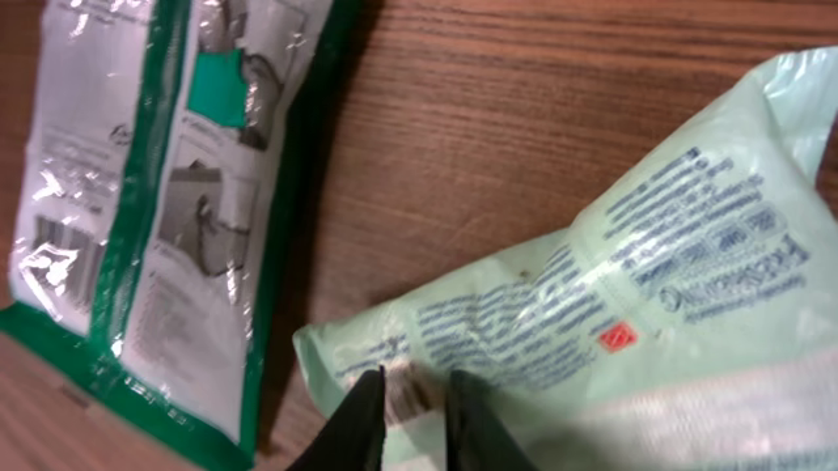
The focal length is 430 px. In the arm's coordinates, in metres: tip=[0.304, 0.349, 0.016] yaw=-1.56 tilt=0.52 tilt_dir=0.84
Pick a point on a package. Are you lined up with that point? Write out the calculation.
Package: at (642, 327)
Where the gripper would land: (421, 382)
Error right in the image ≈ 0.045 m
Error up in the image ≈ 0.019 m
Image right, in the arm's axes = (cos(yaw), sin(yaw)) = (cos(-1.56), sin(-1.56)) = (0.011, -1.000)
Image up, in the arm's axes = (-sin(yaw), cos(yaw)) = (1.000, 0.011)
Move = error right · image right + error up · image up = 0.045 · (0.011, -1.000) + 0.019 · (1.000, 0.011) = (0.019, -0.045) m
New position = tip + move = (0.304, 0.349) + (0.019, -0.045) = (0.323, 0.304) m
Length of the move = √(0.019² + (-0.045)²) = 0.049 m
Lined up (within 0.02 m)? 0.049 ≥ 0.02, so no
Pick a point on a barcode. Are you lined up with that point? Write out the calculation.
Barcode: at (56, 234)
Where the gripper would land: (421, 382)
Error right in the image ≈ -0.162 m
Error up in the image ≈ 0.028 m
Image right, in the arm's axes = (cos(yaw), sin(yaw)) = (cos(-1.56), sin(-1.56)) = (0.011, -1.000)
Image up, in the arm's axes = (-sin(yaw), cos(yaw)) = (1.000, 0.011)
Move = error right · image right + error up · image up = -0.162 · (0.011, -1.000) + 0.028 · (1.000, 0.011) = (0.026, 0.162) m
New position = tip + move = (0.304, 0.349) + (0.026, 0.162) = (0.330, 0.511) m
Length of the move = √(0.026² + 0.162²) = 0.164 m
Lined up (within 0.02 m)? 0.164 ≥ 0.02, so no
